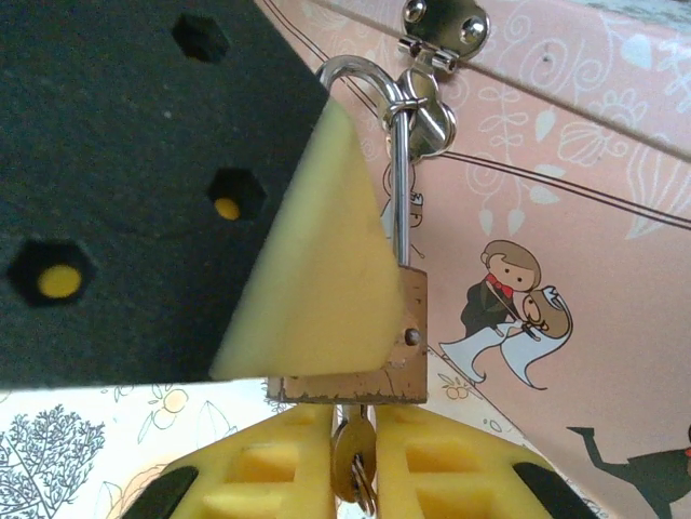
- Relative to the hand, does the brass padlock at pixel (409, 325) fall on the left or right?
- Right
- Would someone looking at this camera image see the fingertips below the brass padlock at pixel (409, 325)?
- Yes
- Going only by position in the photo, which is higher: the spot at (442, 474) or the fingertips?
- The fingertips
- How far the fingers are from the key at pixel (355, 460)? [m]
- Approx. 0.016 m
